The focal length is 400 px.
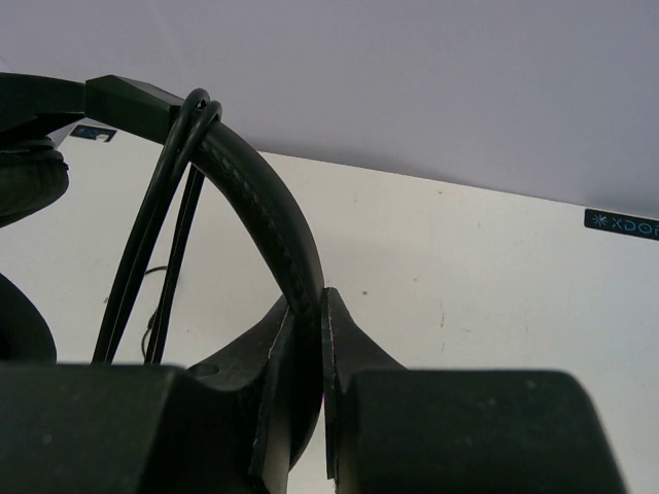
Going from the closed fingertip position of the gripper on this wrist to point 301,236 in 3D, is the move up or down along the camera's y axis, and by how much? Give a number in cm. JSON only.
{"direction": "up", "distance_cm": 2.1}

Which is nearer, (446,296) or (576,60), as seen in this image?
(576,60)

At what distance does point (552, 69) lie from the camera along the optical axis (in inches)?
17.36

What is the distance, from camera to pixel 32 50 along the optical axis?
2.319 ft

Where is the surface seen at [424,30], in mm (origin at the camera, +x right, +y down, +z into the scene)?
(108, -253, 453)

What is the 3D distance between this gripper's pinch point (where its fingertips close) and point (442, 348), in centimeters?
41.5

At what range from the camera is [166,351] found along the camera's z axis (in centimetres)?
57.7

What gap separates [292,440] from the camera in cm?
11.4

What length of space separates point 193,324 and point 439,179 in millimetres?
445

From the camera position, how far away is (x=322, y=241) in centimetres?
62.5

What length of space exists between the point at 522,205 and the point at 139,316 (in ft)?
1.981

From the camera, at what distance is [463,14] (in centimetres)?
42.4

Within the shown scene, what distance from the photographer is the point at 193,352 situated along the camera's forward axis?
0.571 meters

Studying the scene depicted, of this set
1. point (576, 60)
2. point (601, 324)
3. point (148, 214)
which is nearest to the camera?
point (148, 214)

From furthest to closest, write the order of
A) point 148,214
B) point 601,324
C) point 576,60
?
point 601,324 > point 576,60 > point 148,214

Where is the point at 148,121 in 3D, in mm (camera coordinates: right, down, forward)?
(-49, -35, 108)

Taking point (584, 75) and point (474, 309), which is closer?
point (584, 75)

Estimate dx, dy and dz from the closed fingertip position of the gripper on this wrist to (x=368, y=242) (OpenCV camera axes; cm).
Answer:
(6.4, -3.3, 46.3)

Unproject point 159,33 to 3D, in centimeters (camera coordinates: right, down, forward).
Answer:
(-25.1, -32.3, 58.6)

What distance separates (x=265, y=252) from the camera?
0.111 meters

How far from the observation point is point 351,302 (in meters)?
0.570

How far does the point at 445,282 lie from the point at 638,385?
24.9cm

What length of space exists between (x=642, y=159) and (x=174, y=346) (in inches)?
26.29

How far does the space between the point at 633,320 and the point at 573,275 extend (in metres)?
0.086

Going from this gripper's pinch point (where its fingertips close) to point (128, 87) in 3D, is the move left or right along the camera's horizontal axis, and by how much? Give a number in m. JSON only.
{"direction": "left", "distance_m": 0.048}

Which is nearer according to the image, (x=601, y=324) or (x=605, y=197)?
(x=601, y=324)

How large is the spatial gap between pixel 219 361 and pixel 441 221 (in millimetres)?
564
